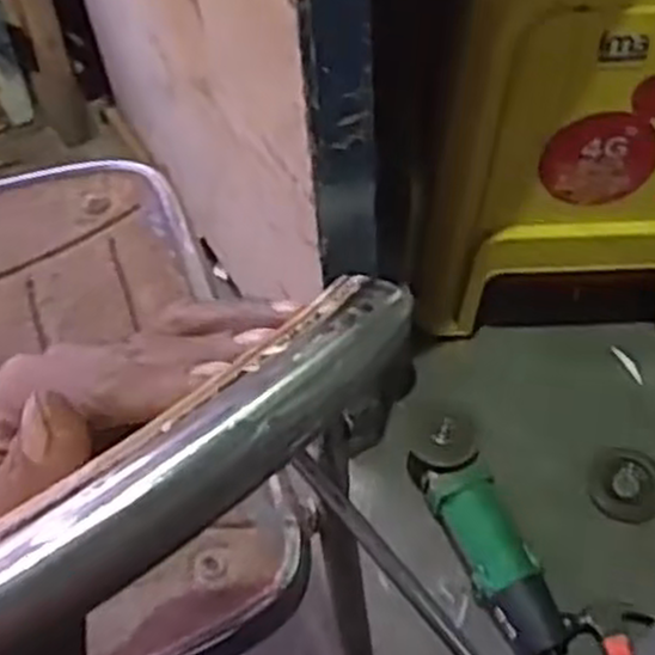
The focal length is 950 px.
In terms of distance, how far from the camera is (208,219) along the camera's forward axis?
3.592ft

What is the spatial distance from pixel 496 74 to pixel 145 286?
1.283 feet

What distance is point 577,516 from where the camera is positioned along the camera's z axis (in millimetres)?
977

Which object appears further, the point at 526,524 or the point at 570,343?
the point at 570,343

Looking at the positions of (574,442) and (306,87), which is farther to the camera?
(574,442)

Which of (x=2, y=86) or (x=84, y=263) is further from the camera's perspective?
(x=2, y=86)

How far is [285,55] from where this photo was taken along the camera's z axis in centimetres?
61.5

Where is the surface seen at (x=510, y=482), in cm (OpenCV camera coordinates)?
(19.4, 16.3, 99.5)

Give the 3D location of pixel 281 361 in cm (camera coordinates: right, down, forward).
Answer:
(-1.1, 0.8, 22.5)

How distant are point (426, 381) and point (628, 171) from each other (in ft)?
1.054

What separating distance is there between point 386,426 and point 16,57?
0.815 metres

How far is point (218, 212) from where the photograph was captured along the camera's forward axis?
3.436ft

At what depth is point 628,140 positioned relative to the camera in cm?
89.6

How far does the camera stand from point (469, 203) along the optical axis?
0.964 m

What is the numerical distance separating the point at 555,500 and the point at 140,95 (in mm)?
667

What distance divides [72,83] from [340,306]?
120.9 centimetres

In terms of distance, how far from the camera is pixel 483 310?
1.070 metres

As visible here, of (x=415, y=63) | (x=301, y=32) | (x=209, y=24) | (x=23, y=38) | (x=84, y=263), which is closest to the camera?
(x=301, y=32)

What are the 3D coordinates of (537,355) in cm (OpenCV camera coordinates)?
(24.3, 3.2, 108.5)

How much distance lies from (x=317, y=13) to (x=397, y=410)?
1.827 feet

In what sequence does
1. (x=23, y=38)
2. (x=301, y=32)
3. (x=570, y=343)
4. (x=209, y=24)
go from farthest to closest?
1. (x=23, y=38)
2. (x=570, y=343)
3. (x=209, y=24)
4. (x=301, y=32)

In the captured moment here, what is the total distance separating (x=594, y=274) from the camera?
1027 millimetres

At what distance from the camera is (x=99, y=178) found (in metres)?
0.698
